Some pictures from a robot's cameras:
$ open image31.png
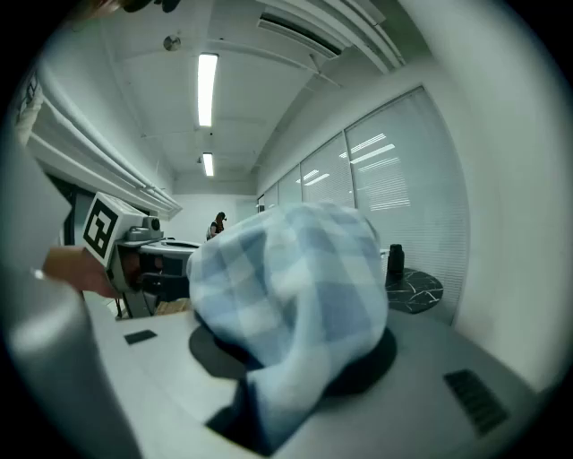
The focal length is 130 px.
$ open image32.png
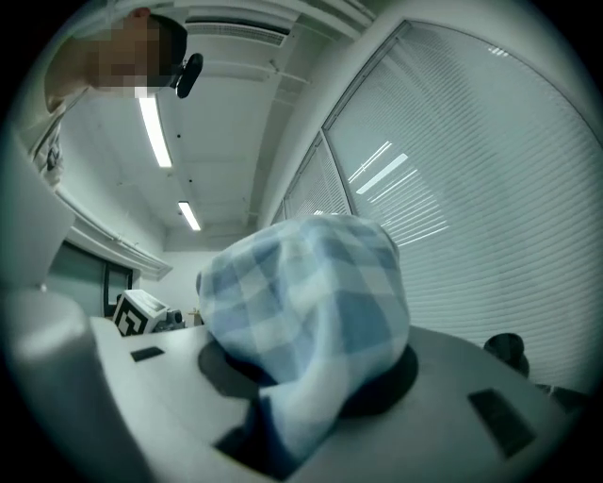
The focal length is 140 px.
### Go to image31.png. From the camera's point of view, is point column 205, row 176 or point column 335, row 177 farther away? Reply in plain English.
Point column 205, row 176 is the farther one.

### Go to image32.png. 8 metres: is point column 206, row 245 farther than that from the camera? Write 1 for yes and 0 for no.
0

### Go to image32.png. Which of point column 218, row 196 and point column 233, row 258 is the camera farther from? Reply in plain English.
Farther: point column 218, row 196

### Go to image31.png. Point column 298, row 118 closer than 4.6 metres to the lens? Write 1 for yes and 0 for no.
1

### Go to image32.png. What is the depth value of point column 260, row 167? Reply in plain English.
The depth is 2.63 metres.

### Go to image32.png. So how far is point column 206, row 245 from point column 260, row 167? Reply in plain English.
My estimate is 3.04 metres.

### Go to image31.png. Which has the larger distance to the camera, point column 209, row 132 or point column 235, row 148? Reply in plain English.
point column 235, row 148

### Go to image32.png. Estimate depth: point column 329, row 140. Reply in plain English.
Depth: 1.00 metres.

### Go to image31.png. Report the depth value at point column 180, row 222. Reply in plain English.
Roughly 3.87 metres.

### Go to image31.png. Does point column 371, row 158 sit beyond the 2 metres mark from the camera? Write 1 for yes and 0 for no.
0

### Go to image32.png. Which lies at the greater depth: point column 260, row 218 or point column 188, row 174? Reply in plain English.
Point column 260, row 218 is the farther one.

